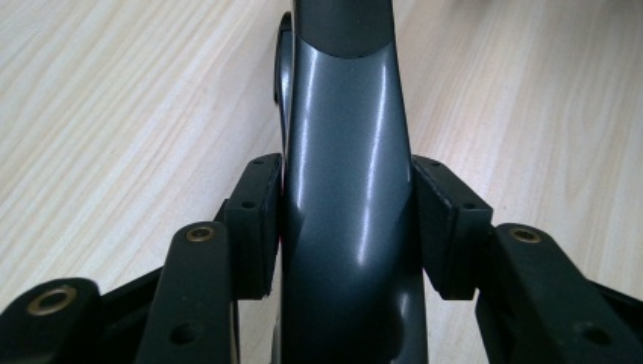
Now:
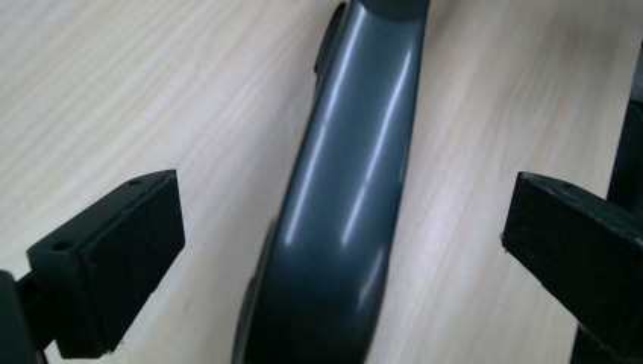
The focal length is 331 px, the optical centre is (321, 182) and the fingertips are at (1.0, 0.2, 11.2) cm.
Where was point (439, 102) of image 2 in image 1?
[486, 119]
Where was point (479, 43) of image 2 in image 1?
[524, 40]
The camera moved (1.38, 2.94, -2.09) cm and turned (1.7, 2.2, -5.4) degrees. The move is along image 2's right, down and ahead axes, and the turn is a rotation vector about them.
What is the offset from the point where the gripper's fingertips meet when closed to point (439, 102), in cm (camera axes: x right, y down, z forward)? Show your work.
In image 1: (486, 119)
Lens distortion: small
Without the rotation = (486, 119) rotated by (-1.7, -2.2, 5.4) degrees = (474, 145)
Shift in y = 145 - 102 = 43 px
Pixels from centre = 145 - 182 = -37 px
Depth = (focal length * move down - pixels from centre * move ahead) / shift = (331 * 2.94 - (-37) * (-2.09)) / 43 = (973.14 - 77.33) / 43 = 895.81 / 43 = 20.8 cm
Right of the camera = (x - centre x) * depth / focal length = (439 - 321) * 20.8 / 331 = 7.4 cm
Down from the camera = (y - centre y) * depth / focal length = (102 - 182) * 20.8 / 331 = -5.0 cm
Offset = (right, down, depth) - fingertips = (7.4, -5.0, 20.8) - (1.0, 0.2, 11.2) = (6.4, -5.2, 9.6) cm
Is that point where the fingertips would close? no
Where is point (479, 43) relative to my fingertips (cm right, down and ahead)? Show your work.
In image 1: (524, 40)
Lens distortion: small
Without the rotation = (524, 40) rotated by (-1.7, -2.2, 5.4) degrees = (516, 73)
Shift in x = 516 - 479 = 37 px
Pixels from centre = 516 - 321 = 195 px
Depth = (focal length * move right - pixels from centre * move ahead) / shift = (331 * 1.38 - 195 * (-2.09)) / 37 = (456.78 - (-407.55)) / 37 = 864.33 / 37 = 23.4 cm
Right of the camera = (x - centre x) * depth / focal length = (479 - 321) * 23.4 / 331 = 11.2 cm
Down from the camera = (y - centre y) * depth / focal length = (43 - 182) * 23.4 / 331 = -9.8 cm
Offset = (right, down, depth) - fingertips = (11.2, -9.8, 23.4) - (1.0, 0.2, 11.2) = (10.2, -10.0, 12.2) cm
Is that point where the fingertips would close? no
